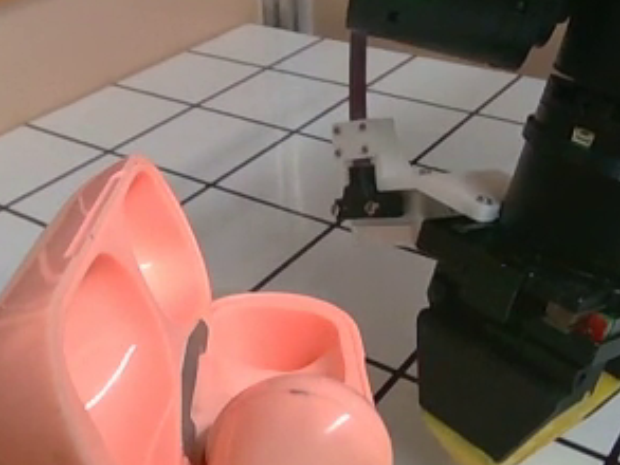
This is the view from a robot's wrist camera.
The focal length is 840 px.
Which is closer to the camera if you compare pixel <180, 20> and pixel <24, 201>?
pixel <24, 201>
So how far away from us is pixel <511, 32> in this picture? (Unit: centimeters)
25.8
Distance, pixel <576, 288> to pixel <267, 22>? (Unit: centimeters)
69.7
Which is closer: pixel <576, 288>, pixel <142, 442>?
pixel <142, 442>
